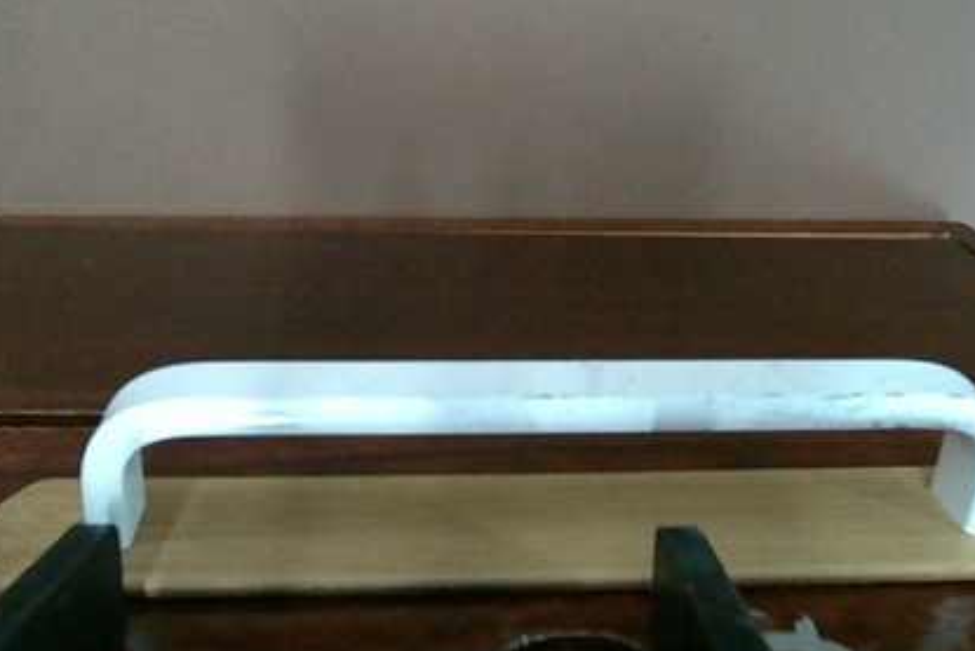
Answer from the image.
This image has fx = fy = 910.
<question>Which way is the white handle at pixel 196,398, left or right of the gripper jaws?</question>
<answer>From what I can see, left.</answer>
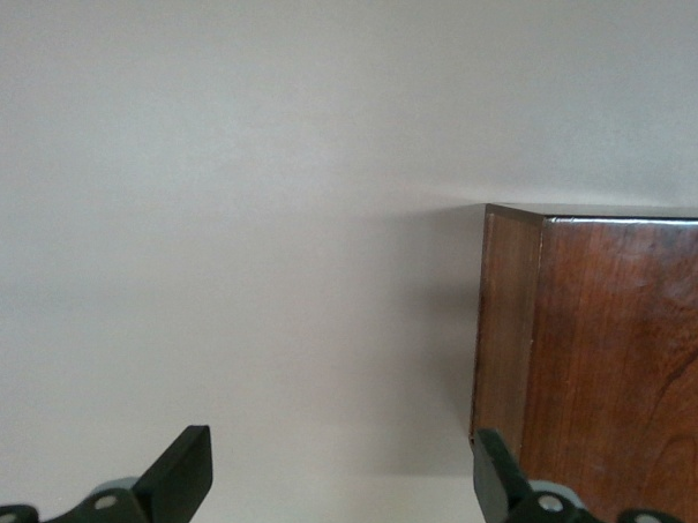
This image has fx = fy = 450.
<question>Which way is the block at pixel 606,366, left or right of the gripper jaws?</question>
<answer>From what I can see, right.</answer>
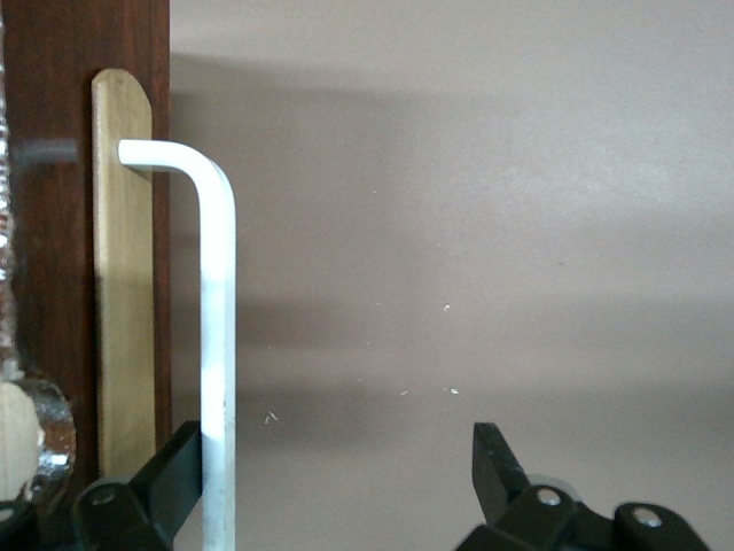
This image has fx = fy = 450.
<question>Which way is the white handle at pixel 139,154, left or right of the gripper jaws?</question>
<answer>From what I can see, left.</answer>
